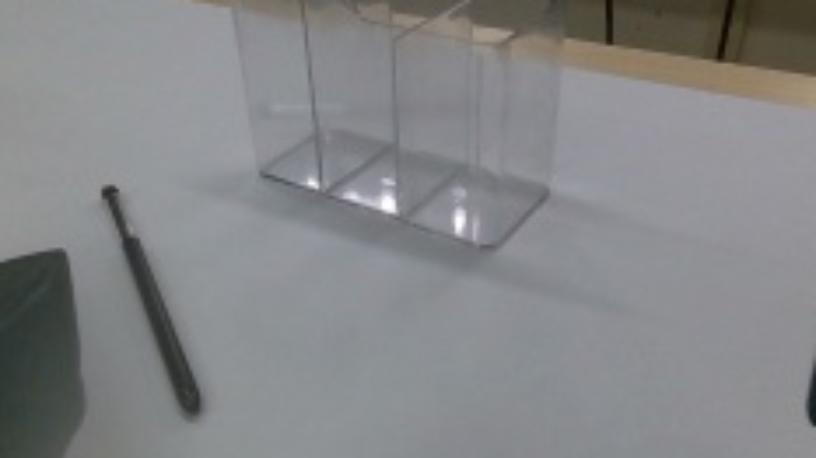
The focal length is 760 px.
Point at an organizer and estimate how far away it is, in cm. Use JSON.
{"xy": [400, 29], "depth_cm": 27.0}
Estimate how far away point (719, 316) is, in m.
0.26
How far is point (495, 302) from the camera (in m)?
0.27
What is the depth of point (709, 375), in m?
0.24
